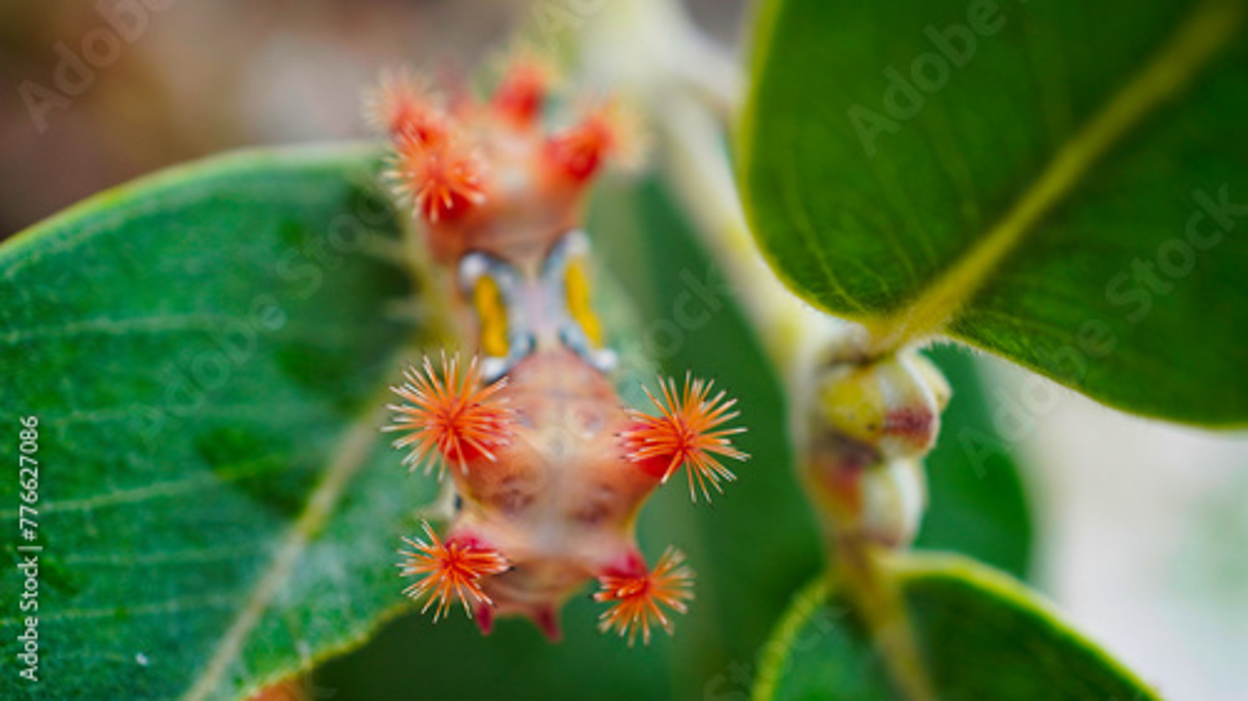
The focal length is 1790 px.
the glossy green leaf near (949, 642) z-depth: 71 millimetres
